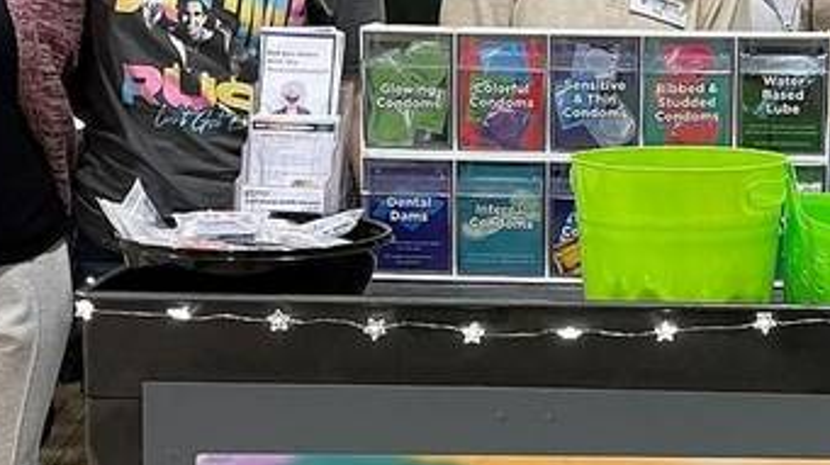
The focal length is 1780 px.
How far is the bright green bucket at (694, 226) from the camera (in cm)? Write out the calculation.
Edges: (571, 190), (791, 190)
True size ≈ 22.1 cm
Size in pixels = 791 − 571 = 220 px
Depth = focal length × true size / size in pixels = 1780 × 22.1 / 220 = 178.8 cm
